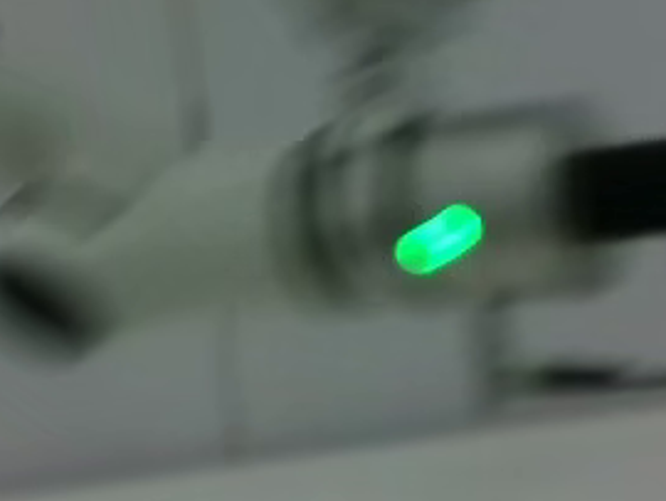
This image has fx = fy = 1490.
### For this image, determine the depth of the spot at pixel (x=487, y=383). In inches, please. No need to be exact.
approx. 33 in

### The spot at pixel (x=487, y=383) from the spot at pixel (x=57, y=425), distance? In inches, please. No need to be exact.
approx. 10 in

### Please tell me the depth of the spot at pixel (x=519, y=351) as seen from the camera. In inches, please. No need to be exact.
approx. 34 in

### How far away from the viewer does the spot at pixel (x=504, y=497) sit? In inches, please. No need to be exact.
approx. 28 in

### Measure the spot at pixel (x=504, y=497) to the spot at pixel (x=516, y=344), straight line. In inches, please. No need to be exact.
approx. 6 in

